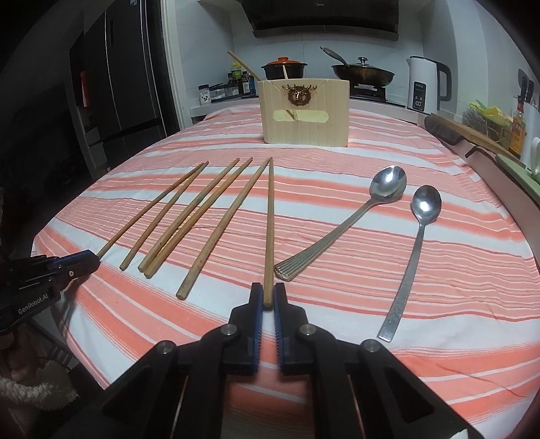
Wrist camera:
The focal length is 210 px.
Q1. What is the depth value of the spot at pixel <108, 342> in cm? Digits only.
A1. 9.7

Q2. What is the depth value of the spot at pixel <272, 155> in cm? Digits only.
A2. 31.3

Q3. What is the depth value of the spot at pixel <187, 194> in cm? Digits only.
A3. 24.6

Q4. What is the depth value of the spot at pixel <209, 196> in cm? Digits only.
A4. 23.3

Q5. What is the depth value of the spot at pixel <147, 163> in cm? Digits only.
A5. 39.2

